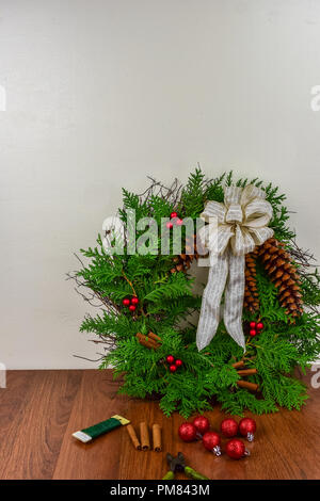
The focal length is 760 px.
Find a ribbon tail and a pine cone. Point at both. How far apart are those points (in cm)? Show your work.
Ribbon tail: at (211, 301), depth ≈ 134.9 cm
Pine cone: at (282, 275), depth ≈ 136.6 cm
Offset in the image plane ≈ 13.6 cm
Depth offset = 136.6 - 134.9 = 1.7 cm
Distance = √(offset in the image plane² + depth offset²) = √(13.6² + 1.7²) = 13.7 cm
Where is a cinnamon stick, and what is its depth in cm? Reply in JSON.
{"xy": [144, 436], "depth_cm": 125.6}
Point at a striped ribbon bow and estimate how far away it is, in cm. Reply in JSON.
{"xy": [230, 257], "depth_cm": 135.2}
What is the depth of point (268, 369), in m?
1.374
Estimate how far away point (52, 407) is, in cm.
138.0
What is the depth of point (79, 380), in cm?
149.0
